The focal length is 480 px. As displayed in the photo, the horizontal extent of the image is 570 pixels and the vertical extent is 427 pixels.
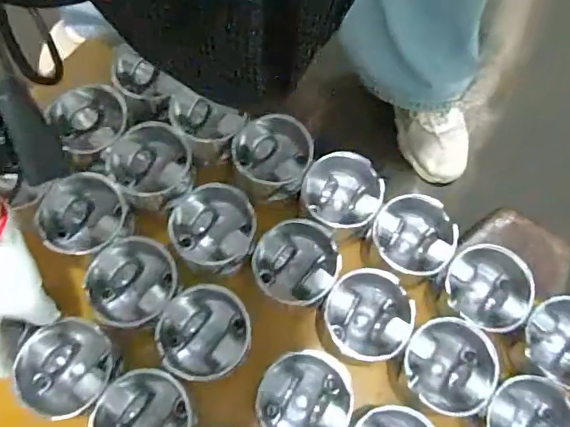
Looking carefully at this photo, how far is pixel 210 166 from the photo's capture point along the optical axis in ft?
1.90

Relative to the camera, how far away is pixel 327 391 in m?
0.46

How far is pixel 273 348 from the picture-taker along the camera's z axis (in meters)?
0.53

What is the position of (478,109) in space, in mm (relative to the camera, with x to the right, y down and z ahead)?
(323, -174, 801)

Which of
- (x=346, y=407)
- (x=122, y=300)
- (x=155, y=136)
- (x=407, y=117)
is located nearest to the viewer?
(x=346, y=407)

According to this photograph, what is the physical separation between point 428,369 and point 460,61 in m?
0.41

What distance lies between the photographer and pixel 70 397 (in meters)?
0.45

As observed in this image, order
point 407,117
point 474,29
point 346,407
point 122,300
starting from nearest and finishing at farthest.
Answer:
point 346,407 → point 122,300 → point 474,29 → point 407,117

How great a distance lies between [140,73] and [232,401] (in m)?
0.40

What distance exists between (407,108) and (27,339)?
55.9 centimetres

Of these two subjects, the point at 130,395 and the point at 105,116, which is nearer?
the point at 130,395

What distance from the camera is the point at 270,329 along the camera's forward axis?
0.53 m

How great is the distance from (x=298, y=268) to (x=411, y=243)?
0.13 m

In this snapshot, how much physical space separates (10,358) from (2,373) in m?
0.01

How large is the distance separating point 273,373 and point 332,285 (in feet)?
0.33

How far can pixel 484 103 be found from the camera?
804 mm

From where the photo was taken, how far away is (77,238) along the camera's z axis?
52.3 cm

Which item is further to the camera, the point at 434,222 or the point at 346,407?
the point at 434,222

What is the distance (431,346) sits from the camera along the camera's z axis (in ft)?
1.51

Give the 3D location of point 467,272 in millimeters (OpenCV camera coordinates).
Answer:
(186, 60, 490)

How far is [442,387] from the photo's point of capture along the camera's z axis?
0.47 meters

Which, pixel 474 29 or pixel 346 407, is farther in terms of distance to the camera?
pixel 474 29

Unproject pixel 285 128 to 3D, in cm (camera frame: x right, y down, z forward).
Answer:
(0.0, -9.6, 54.5)
